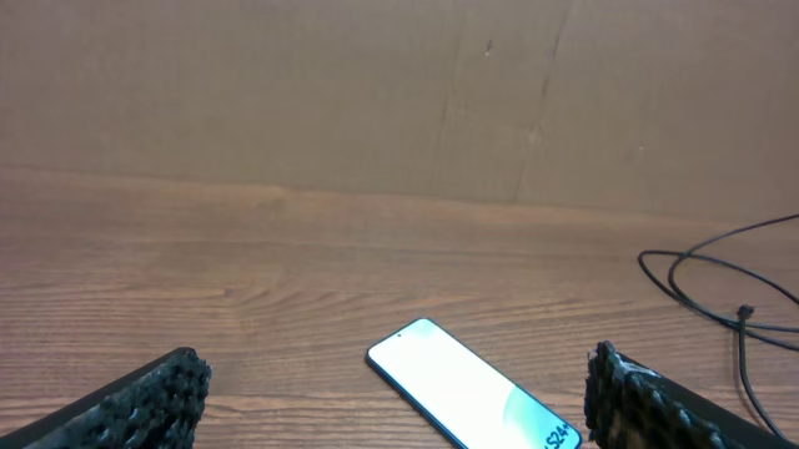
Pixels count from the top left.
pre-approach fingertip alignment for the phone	2.2 inches right, then 7.0 inches down
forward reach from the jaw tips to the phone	5.4 inches
